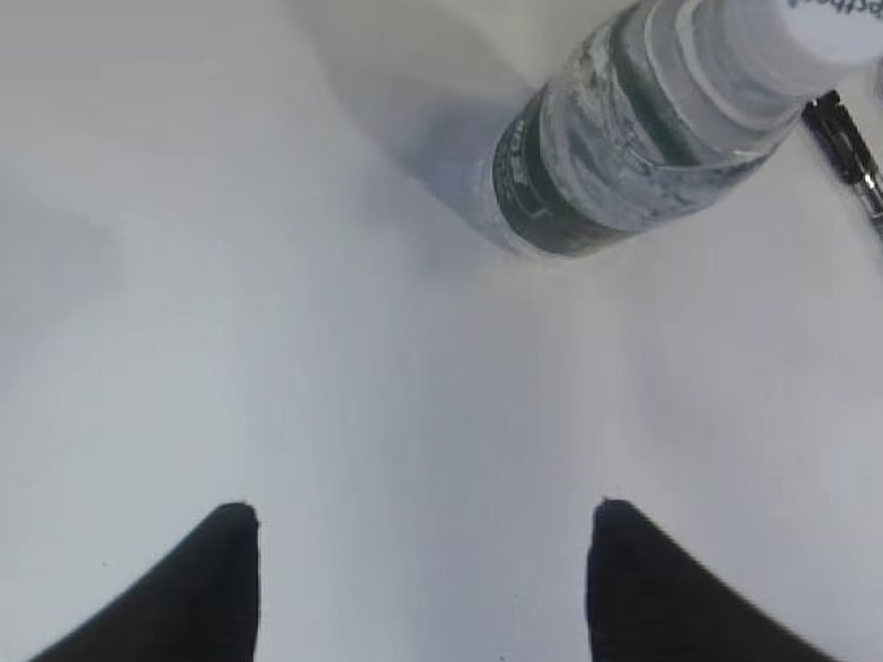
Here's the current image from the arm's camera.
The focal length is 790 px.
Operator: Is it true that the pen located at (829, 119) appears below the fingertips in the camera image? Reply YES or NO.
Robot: NO.
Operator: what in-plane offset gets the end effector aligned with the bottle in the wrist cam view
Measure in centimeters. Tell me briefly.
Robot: Shift it 6.0 centimetres to the right and 6.4 centimetres up.
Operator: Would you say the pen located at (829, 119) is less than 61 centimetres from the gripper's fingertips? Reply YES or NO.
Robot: YES
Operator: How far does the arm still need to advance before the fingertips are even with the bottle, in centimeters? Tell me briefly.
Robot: Roughly 8.7 centimetres.
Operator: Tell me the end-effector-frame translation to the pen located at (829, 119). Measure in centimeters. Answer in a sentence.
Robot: The gripper should go 17.3 centimetres to the right, 4.3 centimetres up and 24.9 centimetres forward.
